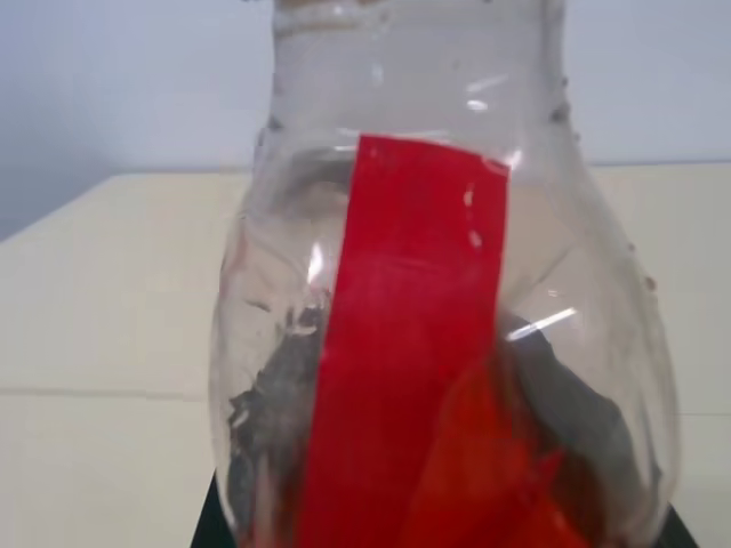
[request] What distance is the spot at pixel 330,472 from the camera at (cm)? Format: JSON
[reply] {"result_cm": 6.0}
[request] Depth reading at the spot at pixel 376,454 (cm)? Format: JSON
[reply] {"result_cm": 6.4}
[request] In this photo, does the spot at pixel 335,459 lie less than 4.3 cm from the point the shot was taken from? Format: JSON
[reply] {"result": false}
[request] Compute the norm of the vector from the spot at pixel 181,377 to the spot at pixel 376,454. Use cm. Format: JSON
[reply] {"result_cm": 22.2}
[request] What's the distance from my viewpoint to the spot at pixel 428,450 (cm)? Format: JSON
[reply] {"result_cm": 6.6}
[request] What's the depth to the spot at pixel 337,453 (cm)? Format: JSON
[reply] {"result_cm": 6.5}
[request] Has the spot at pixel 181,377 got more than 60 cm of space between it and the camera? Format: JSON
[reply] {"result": false}
